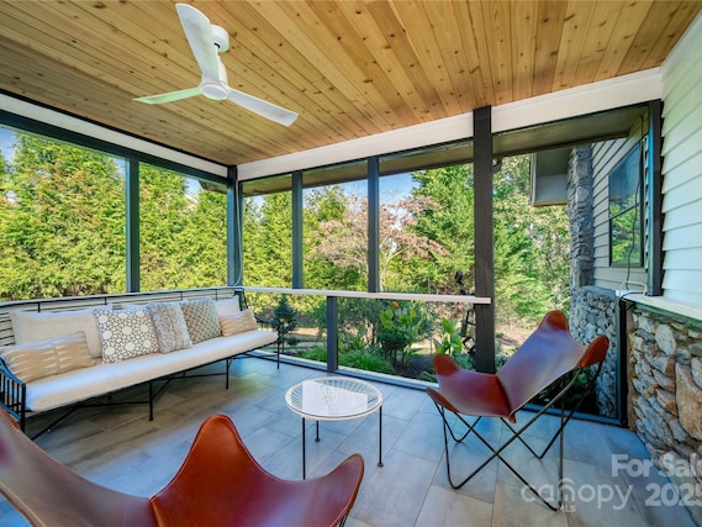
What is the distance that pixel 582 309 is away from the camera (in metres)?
4.47

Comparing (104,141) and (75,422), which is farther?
(104,141)

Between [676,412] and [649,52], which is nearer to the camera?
[676,412]

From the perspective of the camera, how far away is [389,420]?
2.74m

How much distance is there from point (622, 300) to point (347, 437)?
250cm

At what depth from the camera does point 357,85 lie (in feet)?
8.89

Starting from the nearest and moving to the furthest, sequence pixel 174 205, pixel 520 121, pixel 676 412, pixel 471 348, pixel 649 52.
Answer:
pixel 676 412, pixel 649 52, pixel 520 121, pixel 471 348, pixel 174 205

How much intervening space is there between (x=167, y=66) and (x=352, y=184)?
8.33 feet

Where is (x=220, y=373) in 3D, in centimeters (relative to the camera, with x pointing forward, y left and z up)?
(381, 157, -131)

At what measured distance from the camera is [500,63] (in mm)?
2416

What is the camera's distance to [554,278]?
571 cm

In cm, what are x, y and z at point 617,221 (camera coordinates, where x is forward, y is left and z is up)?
(366, -297, 47)

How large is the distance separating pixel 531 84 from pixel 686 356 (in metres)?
2.22

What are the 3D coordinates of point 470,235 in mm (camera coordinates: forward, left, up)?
(4621, -1699, 405)

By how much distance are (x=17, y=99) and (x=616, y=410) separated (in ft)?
19.1

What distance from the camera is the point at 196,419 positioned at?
9.04ft

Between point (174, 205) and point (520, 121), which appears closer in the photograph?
point (520, 121)

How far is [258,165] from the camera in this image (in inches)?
186

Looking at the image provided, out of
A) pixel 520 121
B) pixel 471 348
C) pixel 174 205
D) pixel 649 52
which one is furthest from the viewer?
pixel 174 205

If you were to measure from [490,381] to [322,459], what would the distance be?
53.3 inches

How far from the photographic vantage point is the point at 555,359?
208 cm

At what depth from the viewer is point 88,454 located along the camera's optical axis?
2.20 meters

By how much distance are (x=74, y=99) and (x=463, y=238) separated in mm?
4682
